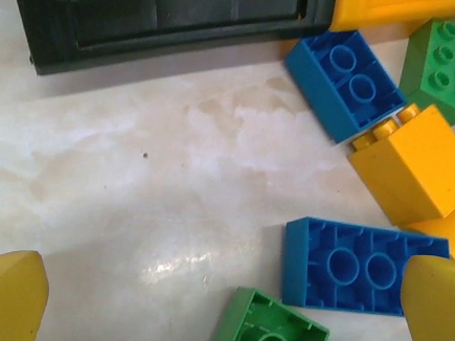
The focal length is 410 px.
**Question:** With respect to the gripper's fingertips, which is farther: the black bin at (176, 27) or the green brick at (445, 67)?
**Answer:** The green brick

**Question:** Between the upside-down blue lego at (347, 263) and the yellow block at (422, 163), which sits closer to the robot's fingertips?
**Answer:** The upside-down blue lego

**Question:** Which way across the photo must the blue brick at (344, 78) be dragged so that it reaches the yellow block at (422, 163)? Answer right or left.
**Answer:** Right

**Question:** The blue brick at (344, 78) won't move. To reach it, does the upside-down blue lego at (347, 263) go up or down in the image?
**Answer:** Up

